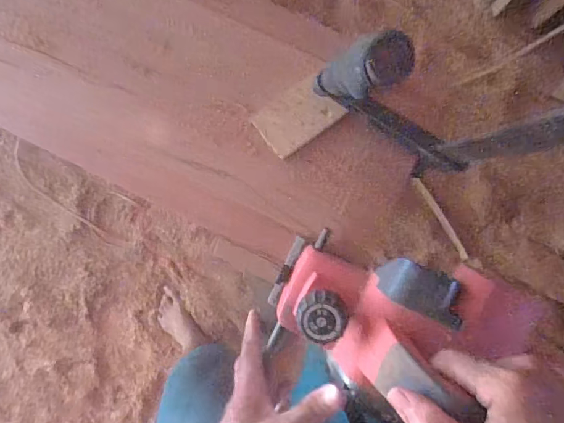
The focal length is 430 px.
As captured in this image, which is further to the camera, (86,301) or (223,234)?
(86,301)

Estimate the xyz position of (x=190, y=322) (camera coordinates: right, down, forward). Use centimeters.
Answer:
(-25.0, 30.4, 118.3)

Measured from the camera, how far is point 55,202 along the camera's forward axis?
1.199m

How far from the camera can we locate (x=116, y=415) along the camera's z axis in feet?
3.920

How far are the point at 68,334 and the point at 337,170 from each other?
3.490 feet

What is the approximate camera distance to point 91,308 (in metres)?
1.203

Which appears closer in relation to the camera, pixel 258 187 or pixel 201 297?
pixel 258 187

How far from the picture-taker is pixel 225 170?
0.437 meters

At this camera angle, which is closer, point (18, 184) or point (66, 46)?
point (66, 46)

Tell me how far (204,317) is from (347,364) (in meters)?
0.862

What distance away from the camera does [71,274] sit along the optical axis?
1.204 metres

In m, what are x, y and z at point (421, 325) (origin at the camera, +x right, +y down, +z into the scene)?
(0.110, 0.090, 0.344)

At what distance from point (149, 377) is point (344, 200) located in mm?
992

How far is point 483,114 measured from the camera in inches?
45.37

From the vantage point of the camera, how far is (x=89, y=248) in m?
1.208

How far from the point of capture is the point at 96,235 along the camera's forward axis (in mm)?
1205

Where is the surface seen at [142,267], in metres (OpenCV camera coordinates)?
(-0.386, 0.155, 1.204)

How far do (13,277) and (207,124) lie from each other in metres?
1.043

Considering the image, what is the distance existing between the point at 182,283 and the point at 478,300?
95.2 cm

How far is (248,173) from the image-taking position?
43.5 centimetres

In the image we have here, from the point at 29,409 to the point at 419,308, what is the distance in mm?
1229
